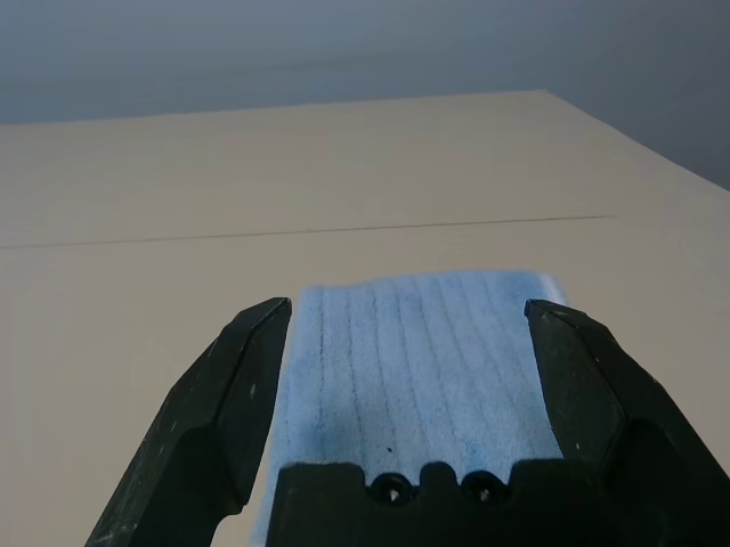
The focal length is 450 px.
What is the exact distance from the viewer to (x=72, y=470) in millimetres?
206

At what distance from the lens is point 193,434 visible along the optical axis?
74 millimetres

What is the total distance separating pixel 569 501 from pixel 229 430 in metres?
0.056

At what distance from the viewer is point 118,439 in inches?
8.61

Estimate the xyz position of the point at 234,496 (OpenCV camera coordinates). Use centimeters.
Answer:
(-2.4, 4.3, 8.7)

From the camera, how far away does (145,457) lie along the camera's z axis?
7.0 cm

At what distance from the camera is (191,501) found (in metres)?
0.074

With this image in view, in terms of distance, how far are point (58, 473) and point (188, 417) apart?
183 mm

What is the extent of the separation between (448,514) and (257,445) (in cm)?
5.2

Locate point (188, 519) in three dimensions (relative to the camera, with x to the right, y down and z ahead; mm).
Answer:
(-28, 40, 73)

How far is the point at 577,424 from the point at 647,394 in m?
0.017

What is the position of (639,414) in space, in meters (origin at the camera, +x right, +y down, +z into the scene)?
(0.047, 0.023, 0.075)

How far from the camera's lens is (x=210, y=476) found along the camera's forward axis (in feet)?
0.261

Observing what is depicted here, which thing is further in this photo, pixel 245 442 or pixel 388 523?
pixel 245 442

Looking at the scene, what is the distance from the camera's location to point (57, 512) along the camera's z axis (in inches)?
7.43

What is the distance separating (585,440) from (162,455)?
3.03 inches

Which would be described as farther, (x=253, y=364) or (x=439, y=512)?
(x=253, y=364)

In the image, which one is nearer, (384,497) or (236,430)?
(384,497)

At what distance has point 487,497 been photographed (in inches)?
2.44

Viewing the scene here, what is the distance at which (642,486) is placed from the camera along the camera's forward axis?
74 millimetres

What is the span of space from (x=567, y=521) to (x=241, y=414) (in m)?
0.058
